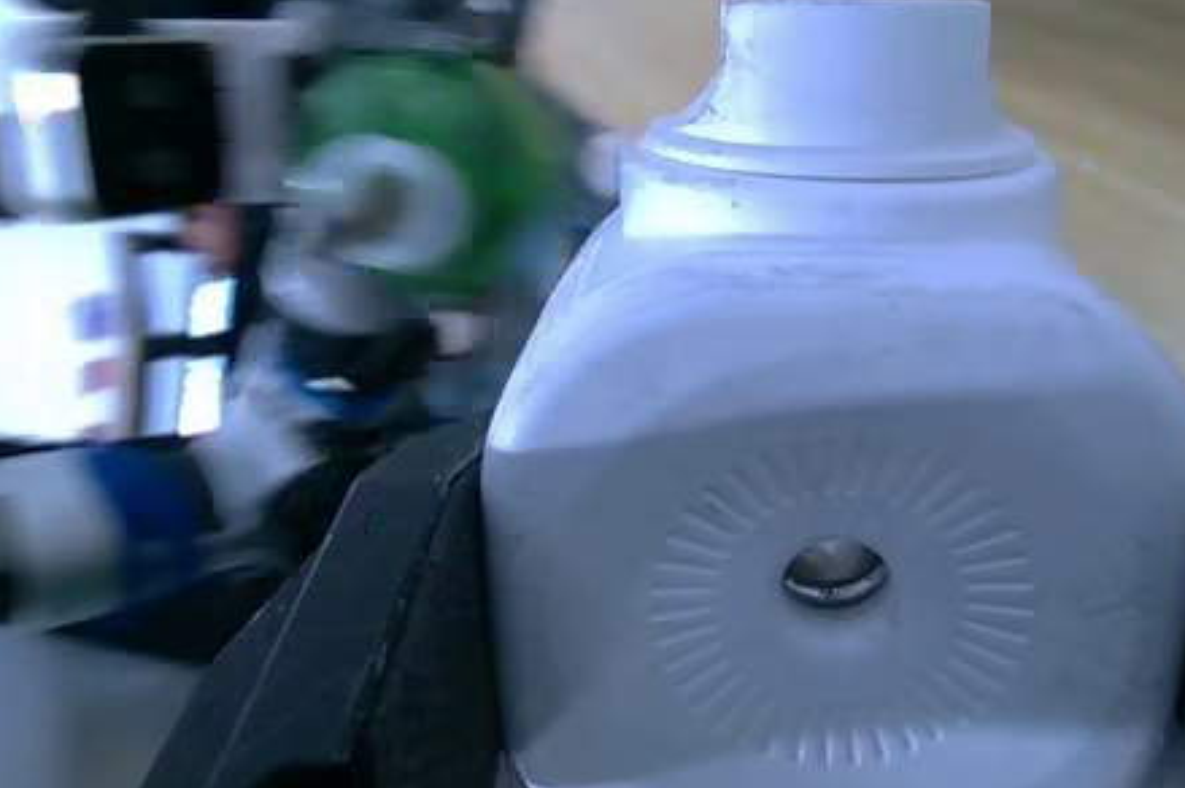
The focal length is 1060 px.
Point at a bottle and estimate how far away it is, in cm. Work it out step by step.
Pixel: (848, 481)
Opposite edges: (535, 330), (1140, 330)
Span in the image = 1140 − 535 = 605 px
Real span ≈ 4.5 cm
Distance from the camera = focal length × real span ÷ span in the image = 1060 × 4.5 ÷ 605 = 7.9 cm
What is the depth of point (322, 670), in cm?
6.1
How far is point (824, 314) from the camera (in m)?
0.073
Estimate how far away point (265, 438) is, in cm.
43.0
